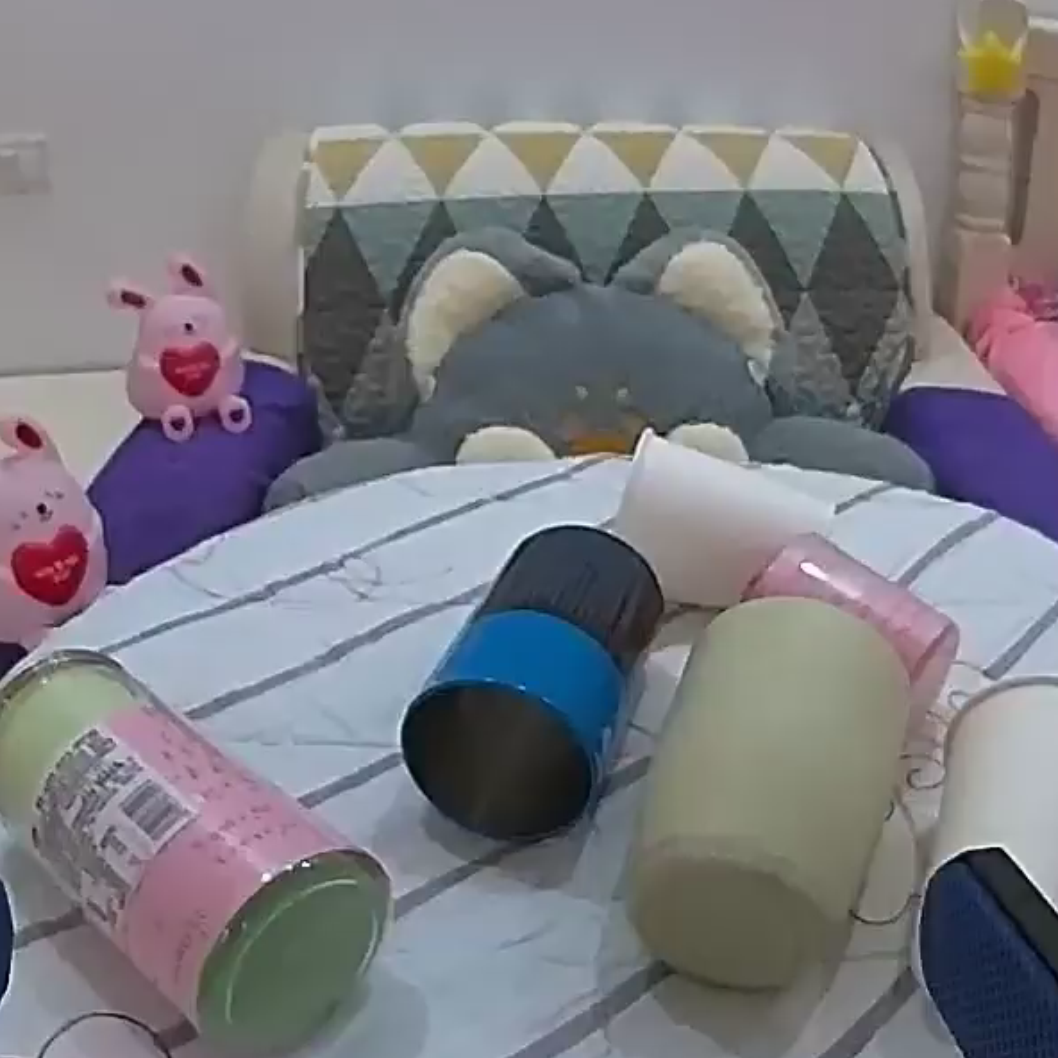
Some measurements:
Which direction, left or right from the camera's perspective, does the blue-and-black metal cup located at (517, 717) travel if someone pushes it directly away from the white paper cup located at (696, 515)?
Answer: Left
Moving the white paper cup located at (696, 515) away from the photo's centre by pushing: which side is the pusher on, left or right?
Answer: Left
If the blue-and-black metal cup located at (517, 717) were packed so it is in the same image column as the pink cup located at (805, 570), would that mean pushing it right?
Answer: Yes
